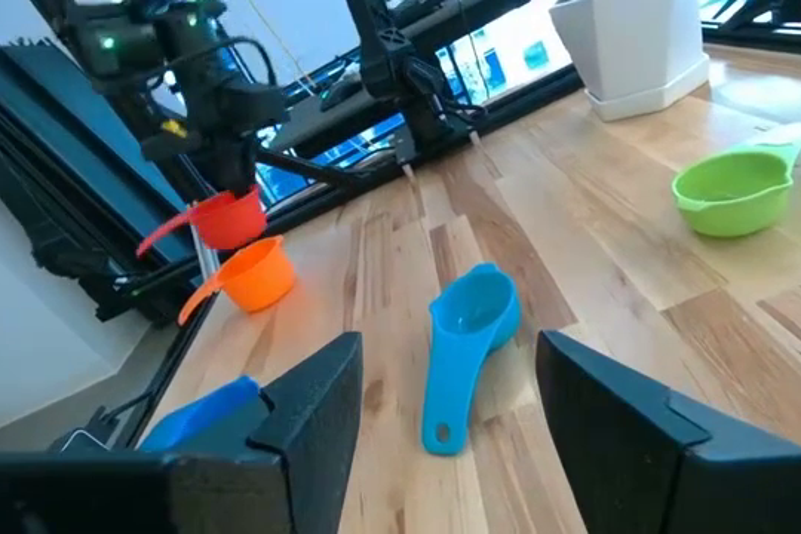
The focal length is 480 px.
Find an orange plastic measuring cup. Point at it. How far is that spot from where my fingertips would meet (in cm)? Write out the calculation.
Where the fingertips would meet: pixel (456, 351), depth ≈ 10.9 cm
Orange plastic measuring cup: pixel (254, 276), depth ≈ 53.7 cm
Forward = object depth - fingertip depth = 53.7 - 10.9 = 42.8 cm
Right of the fingertips ≈ -18.5 cm
Down from the fingertips ≈ -1.0 cm
Distance = sqrt(forward^2 + right^2 + down^2) = sqrt(42.8^2 + (-18.5)^2 + (-1.0)^2) = 46.6 cm
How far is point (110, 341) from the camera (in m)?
2.867
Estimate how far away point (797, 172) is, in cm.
33.5
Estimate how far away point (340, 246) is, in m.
0.608
